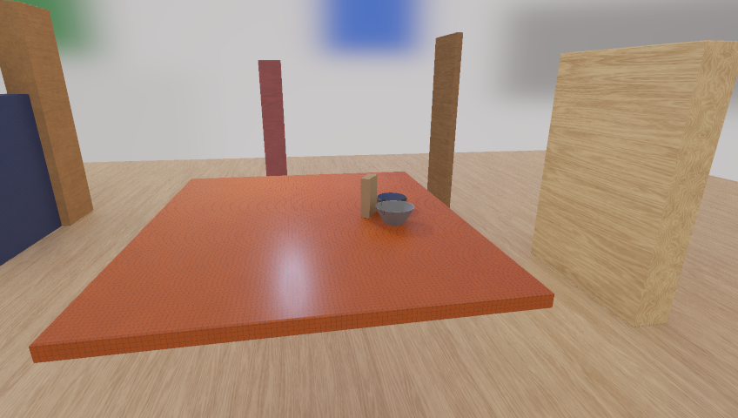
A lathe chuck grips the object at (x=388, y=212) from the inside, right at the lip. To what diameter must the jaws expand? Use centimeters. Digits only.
9
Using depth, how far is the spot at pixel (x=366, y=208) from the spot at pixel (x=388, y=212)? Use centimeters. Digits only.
9
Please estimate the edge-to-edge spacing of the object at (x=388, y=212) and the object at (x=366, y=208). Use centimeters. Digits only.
2
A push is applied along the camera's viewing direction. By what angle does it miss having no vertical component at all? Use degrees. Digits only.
18
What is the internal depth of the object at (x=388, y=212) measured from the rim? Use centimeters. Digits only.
4
